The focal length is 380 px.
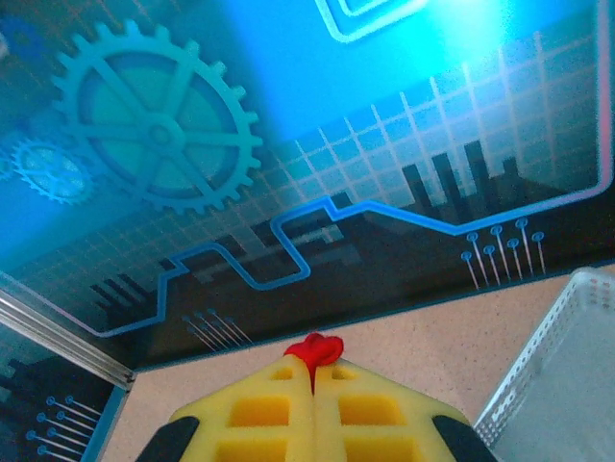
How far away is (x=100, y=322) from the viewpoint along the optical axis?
875 mm

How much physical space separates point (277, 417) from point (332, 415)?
14 millimetres

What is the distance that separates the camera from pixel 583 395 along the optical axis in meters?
0.49

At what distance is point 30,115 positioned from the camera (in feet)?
1.70

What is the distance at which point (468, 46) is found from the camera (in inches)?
16.24

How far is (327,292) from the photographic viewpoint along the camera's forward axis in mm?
729

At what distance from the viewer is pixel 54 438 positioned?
2.765 ft

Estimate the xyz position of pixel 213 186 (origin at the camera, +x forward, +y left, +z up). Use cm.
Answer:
(57.8, 14.6, 7.5)

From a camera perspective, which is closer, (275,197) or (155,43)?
(155,43)

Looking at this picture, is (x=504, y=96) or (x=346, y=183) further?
(x=346, y=183)

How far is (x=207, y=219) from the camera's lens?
0.63 m

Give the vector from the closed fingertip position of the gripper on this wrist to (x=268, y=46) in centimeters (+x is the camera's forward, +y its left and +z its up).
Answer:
(34.0, 4.8, 25.2)

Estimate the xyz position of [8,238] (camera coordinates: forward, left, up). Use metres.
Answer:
(0.698, 0.564, -0.006)

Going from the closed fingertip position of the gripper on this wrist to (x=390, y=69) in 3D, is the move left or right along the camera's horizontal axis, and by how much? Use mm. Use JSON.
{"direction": "right", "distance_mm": 94}

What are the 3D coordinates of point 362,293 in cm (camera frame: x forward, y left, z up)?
(72.2, -10.3, -11.1)

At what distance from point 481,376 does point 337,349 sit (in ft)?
1.90

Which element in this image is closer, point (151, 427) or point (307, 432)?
point (307, 432)

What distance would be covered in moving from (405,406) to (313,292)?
671 mm

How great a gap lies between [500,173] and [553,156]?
2.64 inches

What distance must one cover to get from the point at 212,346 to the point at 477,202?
26.54 inches

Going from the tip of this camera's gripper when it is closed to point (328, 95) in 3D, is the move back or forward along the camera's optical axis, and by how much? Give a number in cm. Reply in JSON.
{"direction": "forward", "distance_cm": 37.4}

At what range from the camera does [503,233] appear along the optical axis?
591 mm

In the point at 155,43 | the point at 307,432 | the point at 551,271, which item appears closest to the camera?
the point at 307,432

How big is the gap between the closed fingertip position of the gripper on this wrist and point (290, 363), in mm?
12

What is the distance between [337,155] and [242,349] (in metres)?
0.54

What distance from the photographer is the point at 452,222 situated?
1.925 ft

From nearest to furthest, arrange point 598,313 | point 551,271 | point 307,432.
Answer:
point 307,432
point 598,313
point 551,271
